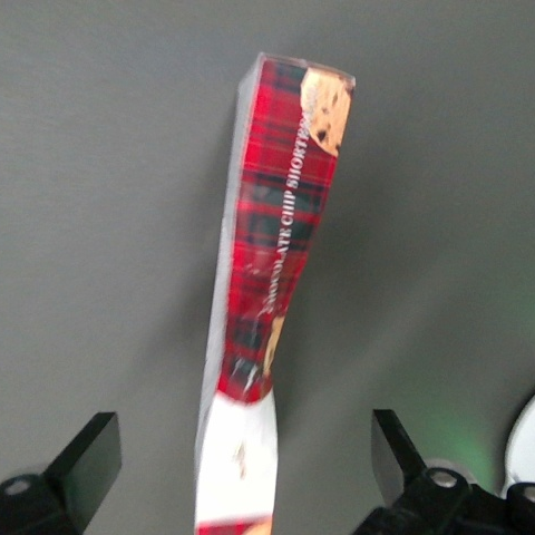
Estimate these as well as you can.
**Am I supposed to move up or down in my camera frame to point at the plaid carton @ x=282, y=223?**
Should be up.

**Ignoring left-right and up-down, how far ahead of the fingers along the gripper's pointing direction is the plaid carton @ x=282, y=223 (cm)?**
2.2 centimeters in the pointing direction.

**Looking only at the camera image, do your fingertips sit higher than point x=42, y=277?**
No.

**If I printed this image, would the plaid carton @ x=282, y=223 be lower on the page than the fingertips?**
No.

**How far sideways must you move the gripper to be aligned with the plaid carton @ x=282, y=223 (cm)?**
About 1.6 centimeters to the right.

